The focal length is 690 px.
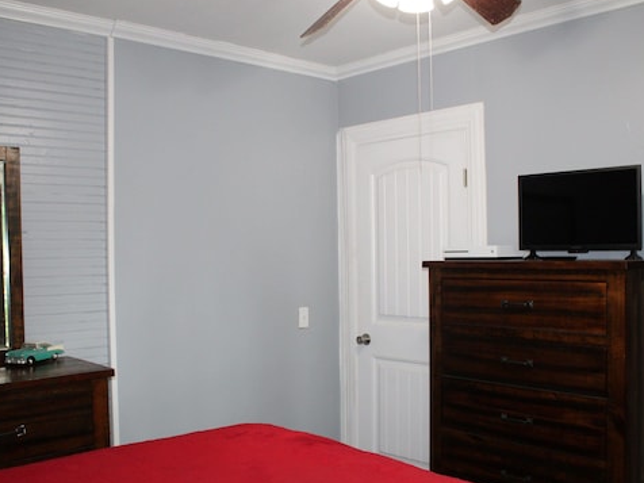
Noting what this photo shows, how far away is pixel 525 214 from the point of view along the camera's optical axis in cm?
296

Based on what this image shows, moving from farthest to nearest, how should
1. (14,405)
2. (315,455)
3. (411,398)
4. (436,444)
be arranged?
(411,398) > (436,444) > (14,405) > (315,455)

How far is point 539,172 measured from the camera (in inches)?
127

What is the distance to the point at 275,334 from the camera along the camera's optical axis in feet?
12.5

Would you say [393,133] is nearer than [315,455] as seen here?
No

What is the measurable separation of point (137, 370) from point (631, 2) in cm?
272

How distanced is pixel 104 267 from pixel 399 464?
1.83 metres

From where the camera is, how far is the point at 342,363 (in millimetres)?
4082

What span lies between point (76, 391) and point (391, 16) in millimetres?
2150

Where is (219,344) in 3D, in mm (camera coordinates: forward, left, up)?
(3564, 535, -538)

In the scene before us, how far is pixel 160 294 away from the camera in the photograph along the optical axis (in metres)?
3.34

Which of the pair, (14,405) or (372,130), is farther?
(372,130)

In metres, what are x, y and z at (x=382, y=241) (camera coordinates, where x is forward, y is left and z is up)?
(3.90, -0.34, 0.00)

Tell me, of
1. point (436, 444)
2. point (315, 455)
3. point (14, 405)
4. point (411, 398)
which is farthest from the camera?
point (411, 398)

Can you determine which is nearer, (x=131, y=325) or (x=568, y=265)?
(x=568, y=265)

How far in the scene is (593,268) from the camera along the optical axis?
8.33 ft

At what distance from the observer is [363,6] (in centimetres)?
308

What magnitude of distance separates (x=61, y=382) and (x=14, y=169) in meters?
0.96

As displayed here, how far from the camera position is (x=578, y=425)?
257 cm

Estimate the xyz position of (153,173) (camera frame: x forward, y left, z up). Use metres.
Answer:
(3.33, 0.82, 0.33)

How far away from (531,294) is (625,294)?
14.2 inches

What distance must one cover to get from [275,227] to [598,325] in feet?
6.10

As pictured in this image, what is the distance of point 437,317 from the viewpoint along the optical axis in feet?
9.96
